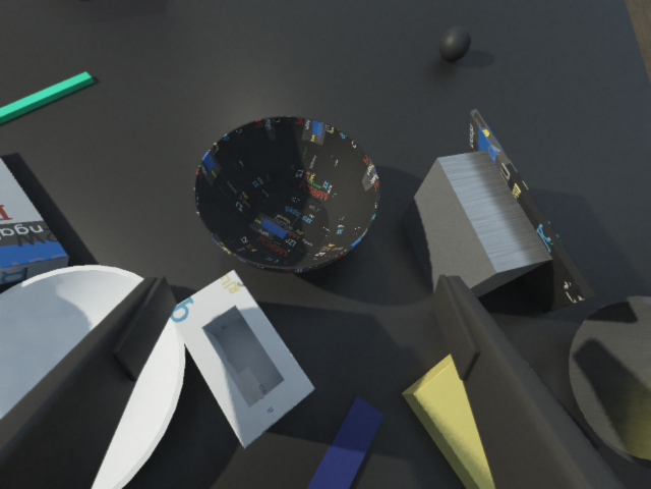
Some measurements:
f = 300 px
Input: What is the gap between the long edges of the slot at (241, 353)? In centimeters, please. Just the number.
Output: 1.8
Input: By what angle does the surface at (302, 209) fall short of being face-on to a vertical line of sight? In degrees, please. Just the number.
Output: 0
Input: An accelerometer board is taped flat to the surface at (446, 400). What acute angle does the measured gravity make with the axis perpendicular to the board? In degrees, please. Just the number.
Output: 0
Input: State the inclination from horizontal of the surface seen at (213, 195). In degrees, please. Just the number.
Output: 65
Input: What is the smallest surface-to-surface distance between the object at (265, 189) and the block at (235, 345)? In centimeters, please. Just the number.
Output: 0.9
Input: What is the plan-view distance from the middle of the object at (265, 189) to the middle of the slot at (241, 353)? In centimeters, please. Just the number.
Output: 10.2
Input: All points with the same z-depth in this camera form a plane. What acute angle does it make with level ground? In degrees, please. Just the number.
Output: 26
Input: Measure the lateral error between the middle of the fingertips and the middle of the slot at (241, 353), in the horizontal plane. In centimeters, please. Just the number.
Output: 3.5
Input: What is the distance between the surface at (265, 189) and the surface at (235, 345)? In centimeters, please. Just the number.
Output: 12.3
